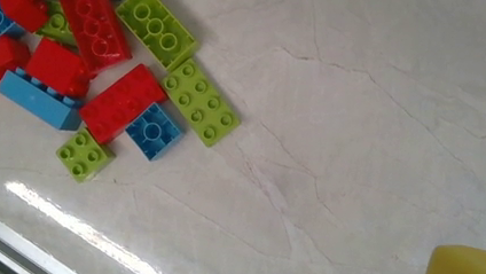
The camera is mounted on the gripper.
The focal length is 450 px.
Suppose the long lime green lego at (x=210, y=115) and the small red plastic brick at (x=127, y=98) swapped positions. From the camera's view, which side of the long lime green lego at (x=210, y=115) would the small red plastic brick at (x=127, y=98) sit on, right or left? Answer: right
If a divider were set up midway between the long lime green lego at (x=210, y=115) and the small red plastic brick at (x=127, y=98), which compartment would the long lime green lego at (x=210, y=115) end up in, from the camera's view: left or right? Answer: right
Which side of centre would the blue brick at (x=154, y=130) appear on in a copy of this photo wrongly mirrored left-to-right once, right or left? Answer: right
